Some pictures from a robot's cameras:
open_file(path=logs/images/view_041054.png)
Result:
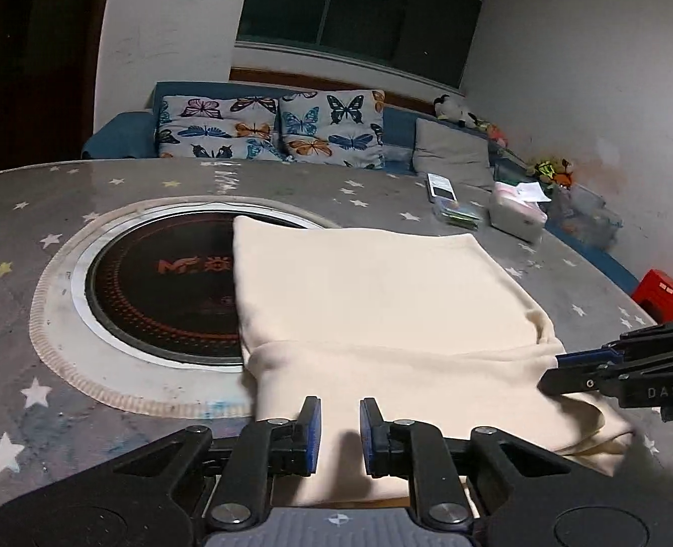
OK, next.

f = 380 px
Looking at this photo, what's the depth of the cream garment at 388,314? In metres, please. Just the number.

0.29

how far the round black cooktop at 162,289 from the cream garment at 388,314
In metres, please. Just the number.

0.18

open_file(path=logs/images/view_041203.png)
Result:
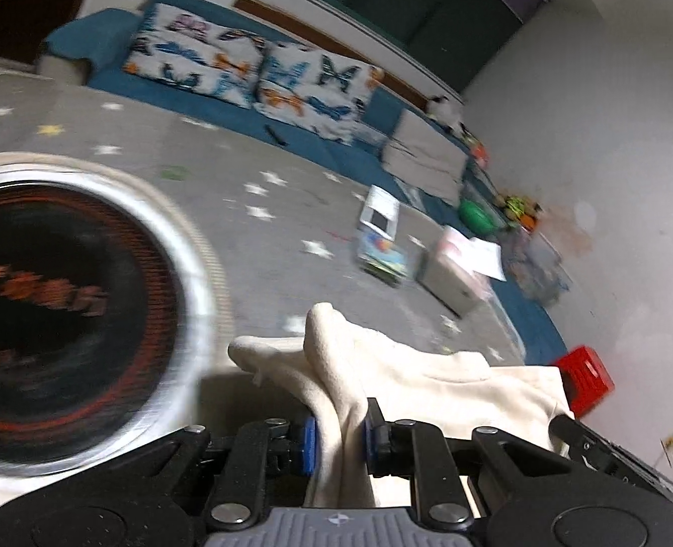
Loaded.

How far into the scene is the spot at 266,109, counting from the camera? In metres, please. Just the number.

1.63

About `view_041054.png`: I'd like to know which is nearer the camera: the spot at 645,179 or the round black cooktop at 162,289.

round black cooktop at 162,289

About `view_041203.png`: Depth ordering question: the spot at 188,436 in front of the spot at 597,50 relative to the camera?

Yes

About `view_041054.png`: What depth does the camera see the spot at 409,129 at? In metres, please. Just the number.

2.24

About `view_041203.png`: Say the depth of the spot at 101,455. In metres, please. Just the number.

0.14

